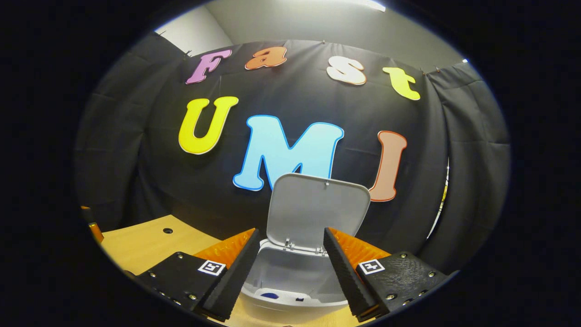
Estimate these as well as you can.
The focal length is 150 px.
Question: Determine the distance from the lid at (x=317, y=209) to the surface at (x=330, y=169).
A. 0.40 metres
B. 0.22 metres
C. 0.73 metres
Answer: B

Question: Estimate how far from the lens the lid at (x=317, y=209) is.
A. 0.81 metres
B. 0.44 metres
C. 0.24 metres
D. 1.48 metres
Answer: C

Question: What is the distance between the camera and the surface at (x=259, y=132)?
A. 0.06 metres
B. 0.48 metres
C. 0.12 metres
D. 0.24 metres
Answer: B

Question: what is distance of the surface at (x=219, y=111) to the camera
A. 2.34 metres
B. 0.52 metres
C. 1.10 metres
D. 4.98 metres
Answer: B

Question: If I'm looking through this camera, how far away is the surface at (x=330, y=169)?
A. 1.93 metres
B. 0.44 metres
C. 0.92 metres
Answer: B

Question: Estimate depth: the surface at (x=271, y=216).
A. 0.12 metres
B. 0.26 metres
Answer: B

